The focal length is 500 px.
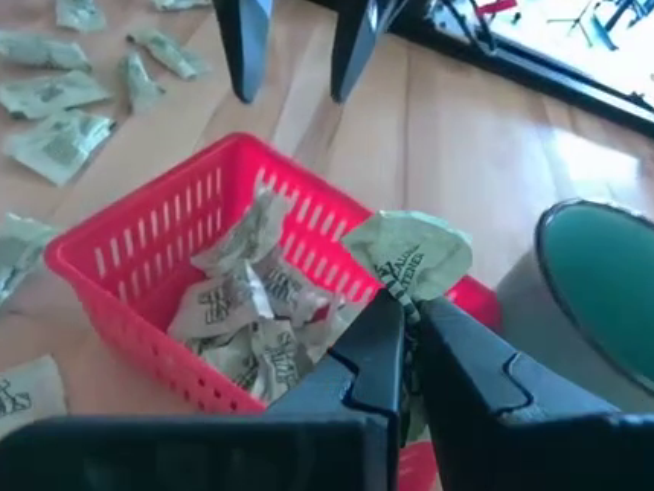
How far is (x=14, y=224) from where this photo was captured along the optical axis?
0.23 metres

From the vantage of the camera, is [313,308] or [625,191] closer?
[313,308]

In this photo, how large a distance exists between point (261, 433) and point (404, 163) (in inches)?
13.88

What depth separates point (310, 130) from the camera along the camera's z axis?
366 mm

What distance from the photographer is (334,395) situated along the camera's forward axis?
0.06m

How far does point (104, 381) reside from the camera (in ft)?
0.69

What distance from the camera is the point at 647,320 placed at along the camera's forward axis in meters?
0.24

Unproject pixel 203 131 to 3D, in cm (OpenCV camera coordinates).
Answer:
(-7.9, -7.4, 32.9)

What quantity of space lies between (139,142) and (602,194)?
0.39 metres

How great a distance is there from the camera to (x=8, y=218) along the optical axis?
0.24 metres

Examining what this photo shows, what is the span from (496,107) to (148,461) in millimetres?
512

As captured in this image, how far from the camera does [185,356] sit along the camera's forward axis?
0.17m

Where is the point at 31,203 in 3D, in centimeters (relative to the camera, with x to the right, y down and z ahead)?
(-14.4, -2.1, 25.6)

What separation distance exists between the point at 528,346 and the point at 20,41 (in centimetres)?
35.1

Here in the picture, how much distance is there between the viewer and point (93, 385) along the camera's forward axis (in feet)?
0.68

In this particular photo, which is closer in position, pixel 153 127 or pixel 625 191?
pixel 153 127

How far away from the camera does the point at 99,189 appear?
0.27 metres

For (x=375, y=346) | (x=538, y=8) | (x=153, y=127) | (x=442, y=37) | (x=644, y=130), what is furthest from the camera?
(x=538, y=8)

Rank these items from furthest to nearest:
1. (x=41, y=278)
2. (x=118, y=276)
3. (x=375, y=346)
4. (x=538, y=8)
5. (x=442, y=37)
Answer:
(x=538, y=8)
(x=442, y=37)
(x=41, y=278)
(x=118, y=276)
(x=375, y=346)

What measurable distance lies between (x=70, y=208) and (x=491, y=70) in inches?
17.91

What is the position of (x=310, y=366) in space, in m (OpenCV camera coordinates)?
(-0.007, 0.054, 0.224)

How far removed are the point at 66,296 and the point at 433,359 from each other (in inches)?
7.65
